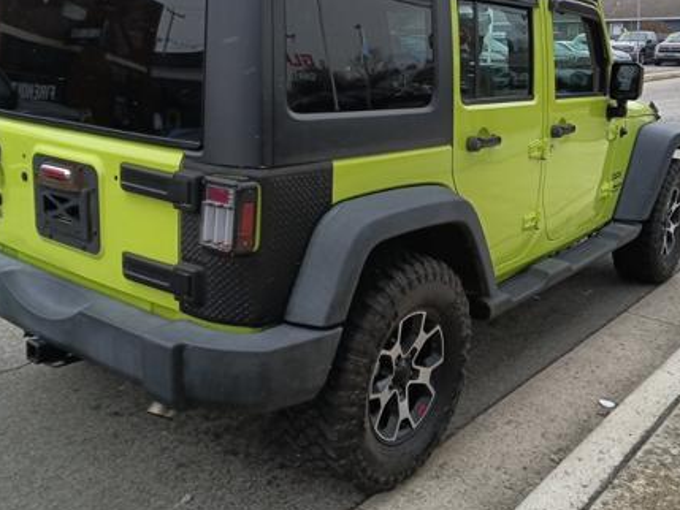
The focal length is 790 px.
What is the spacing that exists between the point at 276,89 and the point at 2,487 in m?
1.80

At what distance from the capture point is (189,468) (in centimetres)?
309

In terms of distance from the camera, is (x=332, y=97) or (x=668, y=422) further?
(x=668, y=422)

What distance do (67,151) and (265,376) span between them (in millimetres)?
1113

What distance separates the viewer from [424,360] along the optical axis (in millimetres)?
3099

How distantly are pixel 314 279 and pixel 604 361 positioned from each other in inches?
91.6

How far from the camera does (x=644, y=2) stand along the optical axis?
68937 millimetres

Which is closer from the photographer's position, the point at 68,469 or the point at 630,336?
the point at 68,469

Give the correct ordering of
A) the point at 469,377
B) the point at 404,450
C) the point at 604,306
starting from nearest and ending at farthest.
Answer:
the point at 404,450 → the point at 469,377 → the point at 604,306

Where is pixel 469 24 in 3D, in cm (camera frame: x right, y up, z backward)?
(53, 94, -316)

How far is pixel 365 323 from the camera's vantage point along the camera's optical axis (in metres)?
2.66

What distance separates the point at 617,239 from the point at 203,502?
2.91m

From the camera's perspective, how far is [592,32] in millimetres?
4347

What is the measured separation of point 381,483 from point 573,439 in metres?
0.99

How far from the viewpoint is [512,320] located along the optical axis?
4729mm

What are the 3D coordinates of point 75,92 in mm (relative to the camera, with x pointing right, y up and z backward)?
(-943, 579, -2777)

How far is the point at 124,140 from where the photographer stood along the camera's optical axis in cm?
261

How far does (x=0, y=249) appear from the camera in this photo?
3.29 metres

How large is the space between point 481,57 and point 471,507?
1.78 m

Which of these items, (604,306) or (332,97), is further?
(604,306)

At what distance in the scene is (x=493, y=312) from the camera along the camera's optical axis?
11.0ft

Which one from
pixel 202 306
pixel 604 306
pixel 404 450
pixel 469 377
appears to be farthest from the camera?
pixel 604 306

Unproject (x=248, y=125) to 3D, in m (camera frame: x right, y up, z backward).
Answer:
(-0.27, 0.38, -2.31)
